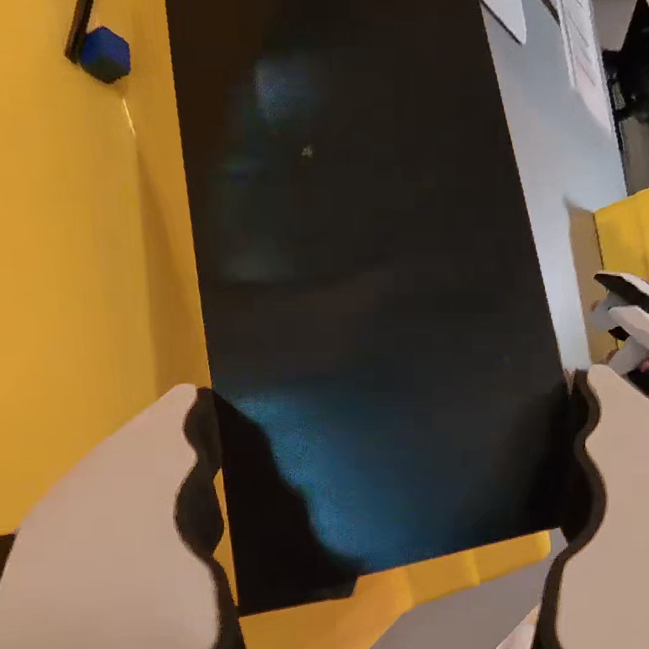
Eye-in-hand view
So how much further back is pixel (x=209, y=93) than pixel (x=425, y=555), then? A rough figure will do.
3 cm

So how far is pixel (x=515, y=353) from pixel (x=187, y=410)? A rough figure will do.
6 cm

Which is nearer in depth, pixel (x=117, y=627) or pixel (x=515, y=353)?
pixel (x=117, y=627)

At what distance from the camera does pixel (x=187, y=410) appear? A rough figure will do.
12 cm

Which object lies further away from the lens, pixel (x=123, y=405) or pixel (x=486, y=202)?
pixel (x=123, y=405)

